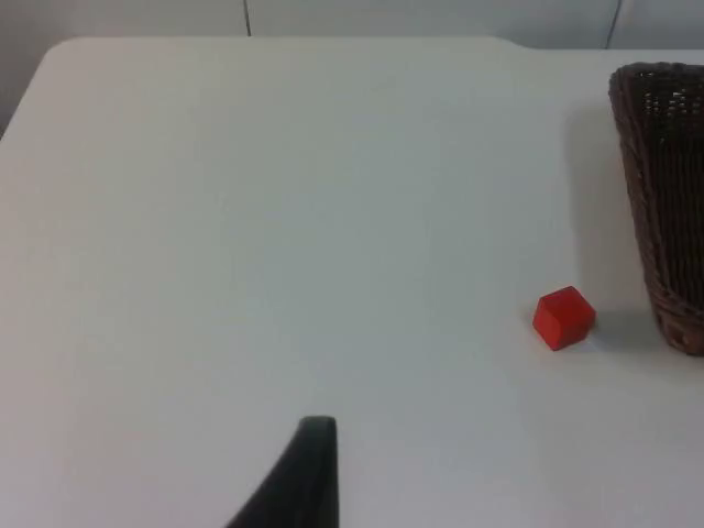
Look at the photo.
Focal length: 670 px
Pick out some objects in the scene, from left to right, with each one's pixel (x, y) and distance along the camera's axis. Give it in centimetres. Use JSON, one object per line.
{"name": "red cube", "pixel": [563, 317], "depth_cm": 46.2}
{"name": "brown wicker basket", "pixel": [658, 109], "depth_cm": 60.7}

